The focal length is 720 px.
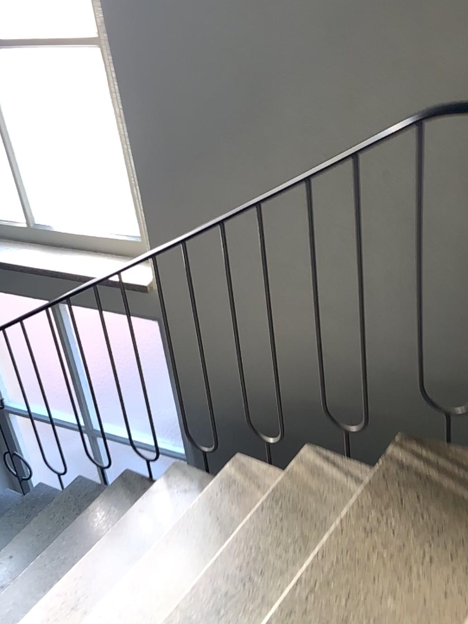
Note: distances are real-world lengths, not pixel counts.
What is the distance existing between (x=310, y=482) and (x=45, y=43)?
6.29ft

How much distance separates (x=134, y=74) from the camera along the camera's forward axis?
2351mm

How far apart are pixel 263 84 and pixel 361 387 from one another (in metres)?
0.95

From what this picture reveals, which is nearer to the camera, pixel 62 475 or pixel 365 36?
pixel 365 36

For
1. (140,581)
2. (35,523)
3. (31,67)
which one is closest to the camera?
(140,581)

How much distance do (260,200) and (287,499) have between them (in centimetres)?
95

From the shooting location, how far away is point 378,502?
1.81 m

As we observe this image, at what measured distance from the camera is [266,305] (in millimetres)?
2622

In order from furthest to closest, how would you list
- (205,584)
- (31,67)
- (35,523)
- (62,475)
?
(62,475), (35,523), (31,67), (205,584)

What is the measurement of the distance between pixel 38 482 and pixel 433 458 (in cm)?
250

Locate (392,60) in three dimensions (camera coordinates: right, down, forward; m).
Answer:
(0.43, -0.69, 1.94)

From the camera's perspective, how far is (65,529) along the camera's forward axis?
2.84 m

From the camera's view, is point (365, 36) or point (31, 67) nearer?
point (365, 36)

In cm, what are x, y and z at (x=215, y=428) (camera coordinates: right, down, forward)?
(-7, 45, 288)

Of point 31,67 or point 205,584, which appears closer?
point 205,584

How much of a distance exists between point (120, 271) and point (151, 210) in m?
0.29

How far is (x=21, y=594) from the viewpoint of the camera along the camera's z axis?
256 cm

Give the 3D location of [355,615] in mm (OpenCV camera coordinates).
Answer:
(254, 635, 1555)

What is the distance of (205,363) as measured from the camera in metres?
2.83

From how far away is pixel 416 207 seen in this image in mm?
2133

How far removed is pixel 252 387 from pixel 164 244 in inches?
25.5

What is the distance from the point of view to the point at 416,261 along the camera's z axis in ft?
7.31

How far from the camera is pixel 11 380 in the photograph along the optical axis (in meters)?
4.02
